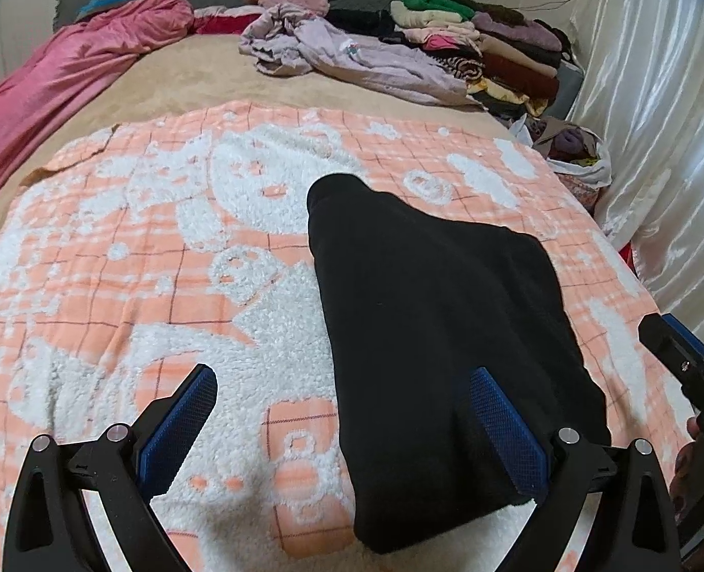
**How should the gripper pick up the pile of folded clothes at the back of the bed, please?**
Please lift one item at a time from the top so that the pile doesn't topple.

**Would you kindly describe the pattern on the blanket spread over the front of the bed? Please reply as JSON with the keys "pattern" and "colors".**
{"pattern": "plaid lines with fluffy raised shapes", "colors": ["orange", "white"]}

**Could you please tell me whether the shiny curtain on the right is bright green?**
No, it's whitish silver.

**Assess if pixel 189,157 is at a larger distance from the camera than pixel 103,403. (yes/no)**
Yes

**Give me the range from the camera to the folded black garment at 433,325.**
18.3 centimetres

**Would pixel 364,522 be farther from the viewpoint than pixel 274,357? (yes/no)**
No

